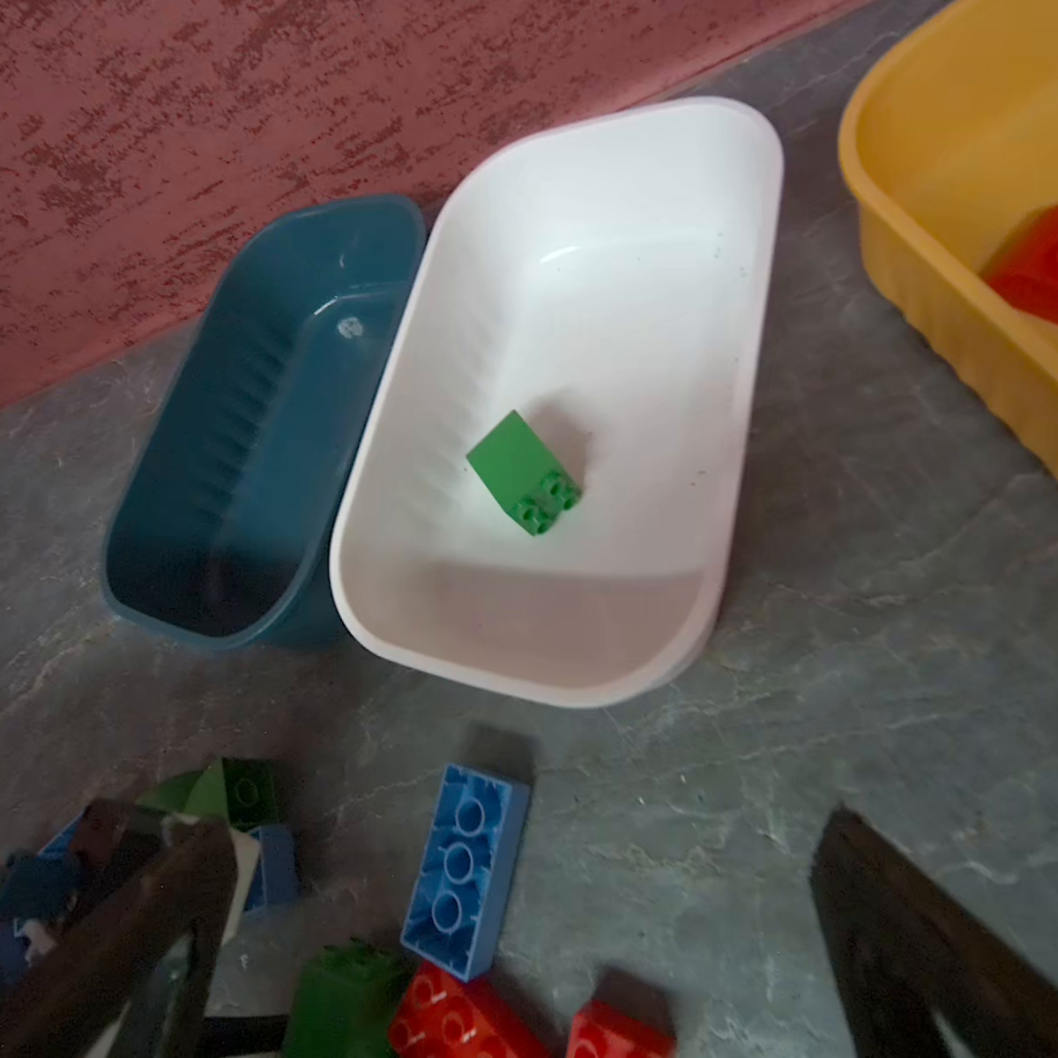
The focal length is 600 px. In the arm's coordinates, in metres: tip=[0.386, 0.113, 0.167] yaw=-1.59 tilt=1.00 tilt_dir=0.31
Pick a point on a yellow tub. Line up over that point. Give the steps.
Yellow tub: pixel (1055, 138)
Spot straight below the gripper: (701, 833)
Gap right in the picture ≈ 0.179 m
Gap up in the picture ≈ 0.238 m
Picture right, in the arm's axes = (cos(yaw), sin(yaw)) = (cos(-1.59), sin(-1.59)) = (-0.019, -1.000)
Picture up, in the arm's axes = (-sin(yaw), cos(yaw)) = (1.000, -0.019)
Move = gap right × picture right + gap up × picture up = 0.179 × (-0.019, -1.000) + 0.238 × (1.000, -0.019) = (0.235, -0.184) m
New position = tip + move = (0.386, 0.113) + (0.235, -0.184) = (0.621, -0.071) m
Distance to move = √(0.235² + (-0.184)²) = 0.298 m
Lined up to begin with (within 0.02 m)? 0.298 ≥ 0.02, so no
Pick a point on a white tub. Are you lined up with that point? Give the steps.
White tub: pixel (594, 275)
Spot straight below the gripper: (701, 833)
Gap right in the picture ≈ -0.018 m
Gap up in the picture ≈ 0.257 m
Picture right, in the arm's axes = (cos(yaw), sin(yaw)) = (cos(-1.59), sin(-1.59)) = (-0.019, -1.000)
Picture up, in the arm's axes = (-sin(yaw), cos(yaw)) = (1.000, -0.019)
Move = gap right × picture right + gap up × picture up = -0.018 × (-0.019, -1.000) + 0.257 × (1.000, -0.019) = (0.257, 0.013) m
New position = tip + move = (0.386, 0.113) + (0.257, 0.013) = (0.643, 0.126) m
Distance to move = √(0.257² + 0.013²) = 0.257 m
Lined up (within 0.02 m)? 0.257 ≥ 0.02, so no
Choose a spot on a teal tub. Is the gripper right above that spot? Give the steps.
Teal tub: pixel (229, 458)
Spot straight below the gripper: (701, 833)
Gap right in the picture ≈ -0.265 m
Gap up in the picture ≈ 0.206 m
Picture right, in the arm's axes = (cos(yaw), sin(yaw)) = (cos(-1.59), sin(-1.59)) = (-0.019, -1.000)
Picture up, in the arm's axes = (-sin(yaw), cos(yaw)) = (1.000, -0.019)
Move = gap right × picture right + gap up × picture up = -0.265 × (-0.019, -1.000) + 0.206 × (1.000, -0.019) = (0.211, 0.261) m
New position = tip + move = (0.386, 0.113) + (0.211, 0.261) = (0.597, 0.374) m
Distance to move = √(0.211² + 0.261²) = 0.336 m
Lined up (within 0.02 m)? 0.336 ≥ 0.02, so no
